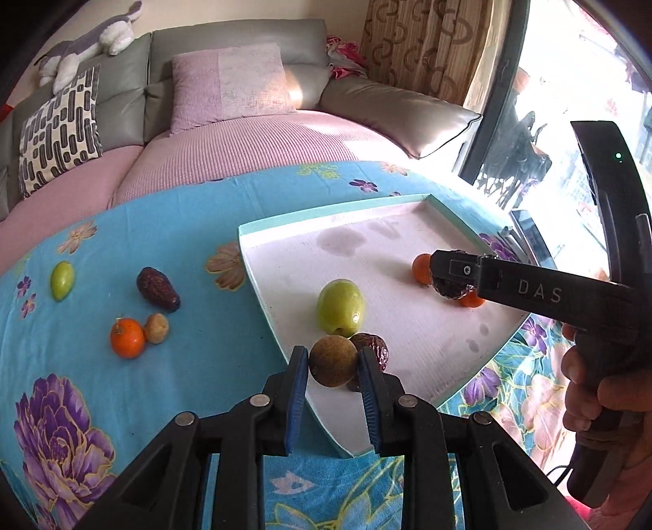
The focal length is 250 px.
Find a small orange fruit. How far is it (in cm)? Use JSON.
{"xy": [127, 335], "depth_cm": 15.4}
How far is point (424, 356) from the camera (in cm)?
20.9
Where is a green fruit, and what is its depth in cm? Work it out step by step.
Pixel: (340, 304)
Edge pixels: (317, 304), (364, 311)
Apparent size = sqrt((364 - 317)^2 + (311 - 304)^2) = 48 px
True size ≈ 3.7 cm
Depth = focal length * true size / apparent size = 250 * 3.7 / 48 = 19.3 cm
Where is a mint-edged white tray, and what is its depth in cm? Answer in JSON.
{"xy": [440, 343], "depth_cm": 22.0}
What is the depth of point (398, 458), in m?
0.149
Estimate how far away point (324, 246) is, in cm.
27.7
